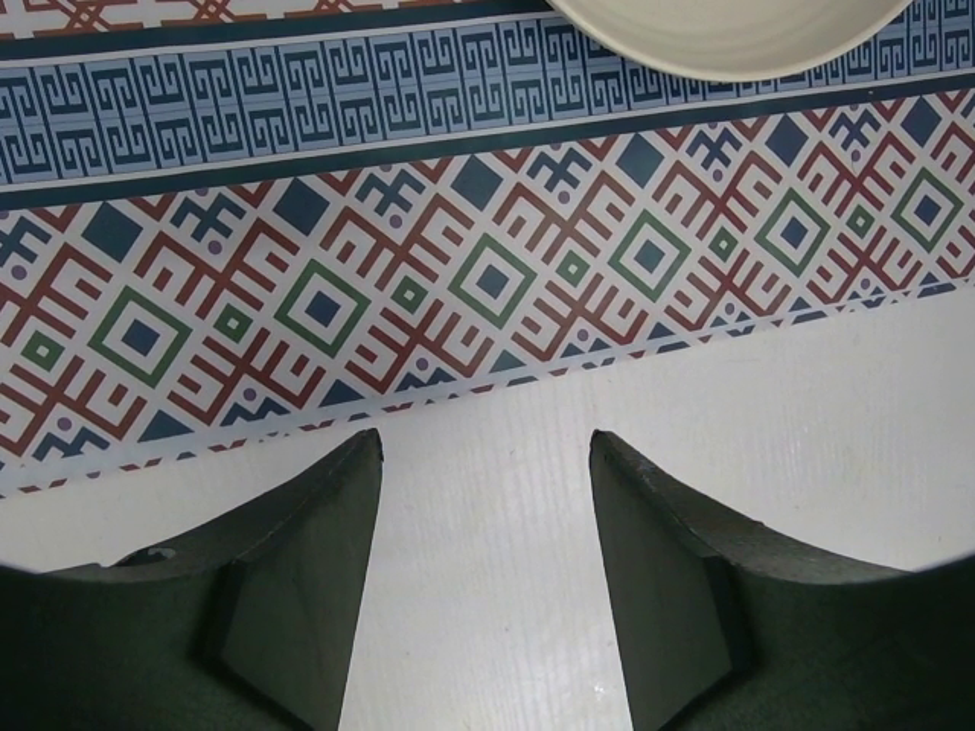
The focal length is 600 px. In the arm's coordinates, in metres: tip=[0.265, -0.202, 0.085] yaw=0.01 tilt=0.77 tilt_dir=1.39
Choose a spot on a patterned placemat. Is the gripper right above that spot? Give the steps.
Patterned placemat: pixel (232, 311)
Spot straight below the gripper: (450, 394)
Offset right in the picture: about -0.076 m
Offset up in the picture: about 0.031 m
Picture right, in the arm's axes = (cos(yaw), sin(yaw)) = (cos(0.01), sin(0.01)) = (1.000, 0.010)
Picture up, in the arm's axes = (-sin(yaw), cos(yaw)) = (-0.010, 1.000)
Move = offset right * picture right + offset up * picture up = -0.076 * (1.000, 0.010) + 0.031 * (-0.010, 1.000) = (-0.076, 0.030) m
Target = tip + move = (0.265, -0.202) + (-0.076, 0.030) = (0.189, -0.172) m
Length of the move = sqrt((-0.076)^2 + 0.030^2) = 0.082 m
Lined up (within 0.02 m)? 0.082 >= 0.02, so no
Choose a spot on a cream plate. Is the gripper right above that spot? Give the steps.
Cream plate: pixel (703, 38)
Spot straight below the gripper: (450, 394)
Offset right in the picture: about 0.084 m
Offset up in the picture: about 0.123 m
Picture right, in the arm's axes = (cos(yaw), sin(yaw)) = (cos(0.01), sin(0.01)) = (1.000, 0.010)
Picture up, in the arm's axes = (-sin(yaw), cos(yaw)) = (-0.010, 1.000)
Move = offset right * picture right + offset up * picture up = 0.084 * (1.000, 0.010) + 0.123 * (-0.010, 1.000) = (0.083, 0.124) m
Target = tip + move = (0.265, -0.202) + (0.083, 0.124) = (0.348, -0.078) m
Length of the move = sqrt(0.083^2 + 0.124^2) = 0.149 m
Lined up (within 0.02 m)? 0.149 >= 0.02, so no
